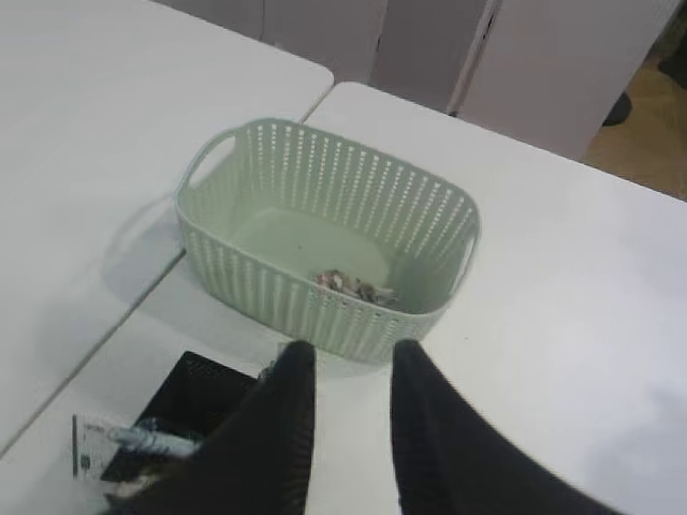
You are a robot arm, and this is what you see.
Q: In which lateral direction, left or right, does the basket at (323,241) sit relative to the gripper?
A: left
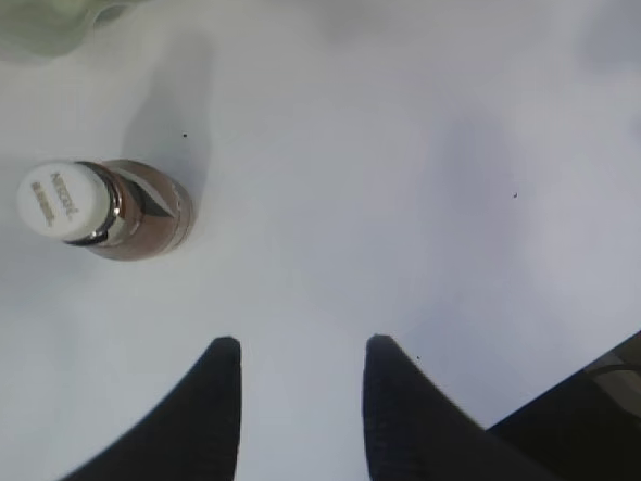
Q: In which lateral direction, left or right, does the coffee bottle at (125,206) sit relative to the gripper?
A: left
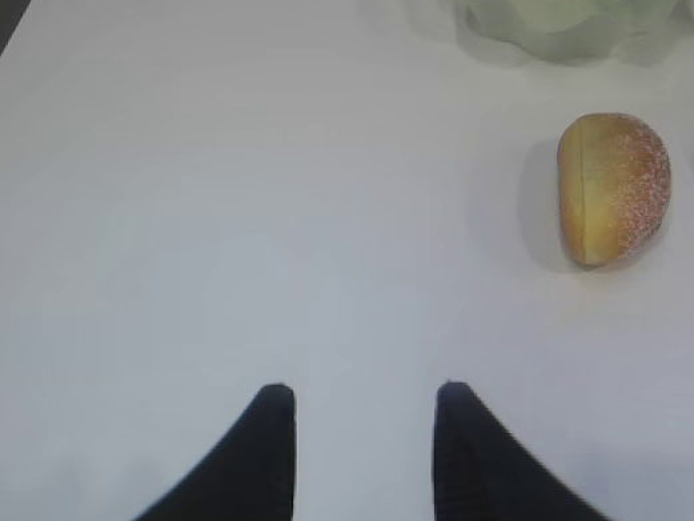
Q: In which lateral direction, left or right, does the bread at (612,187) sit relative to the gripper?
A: right
